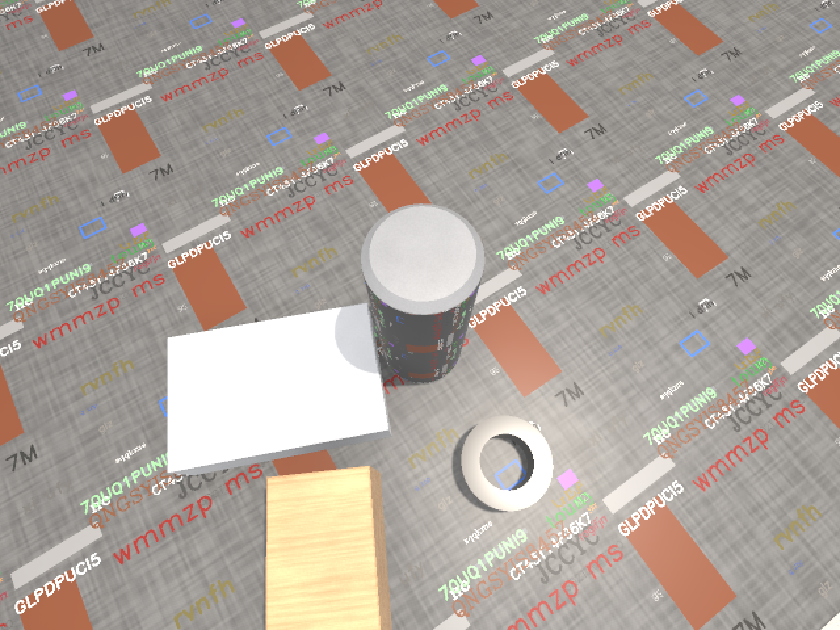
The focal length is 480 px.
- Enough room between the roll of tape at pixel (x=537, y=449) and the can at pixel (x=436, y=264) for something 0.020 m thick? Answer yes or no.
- Yes.
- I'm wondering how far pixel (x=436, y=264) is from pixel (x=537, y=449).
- 0.146 m.
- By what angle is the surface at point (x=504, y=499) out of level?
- 0°.
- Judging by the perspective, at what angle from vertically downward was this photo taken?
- 21°.
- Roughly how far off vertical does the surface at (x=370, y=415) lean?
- 90°.
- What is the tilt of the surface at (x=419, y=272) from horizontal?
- 0°.
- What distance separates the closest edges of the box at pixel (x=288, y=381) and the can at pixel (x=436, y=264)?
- 0.003 m.
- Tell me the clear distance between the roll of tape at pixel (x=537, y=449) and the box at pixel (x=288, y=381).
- 0.044 m.
